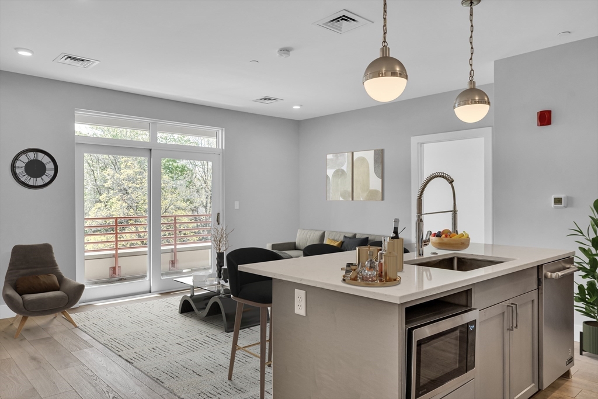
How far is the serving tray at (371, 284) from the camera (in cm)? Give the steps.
Edge pixels: (342, 282), (400, 280)
Actual size ~ 25.1 cm
Size in pixels = sqrt((400 - 342)**2 + (282 - 280)**2) = 58 px
Focal length ~ 420 px
Depth = focal length * actual size / size in pixels = 420 * 25.1 / 58 = 181.8 cm
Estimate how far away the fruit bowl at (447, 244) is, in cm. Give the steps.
Edge pixels: (430, 242), (469, 243)
Actual size ~ 26.7 cm
Size in pixels = sqrt((469 - 430)**2 + (243 - 242)**2) = 39 px
Depth = focal length * actual size / size in pixels = 420 * 26.7 / 39 = 287.5 cm
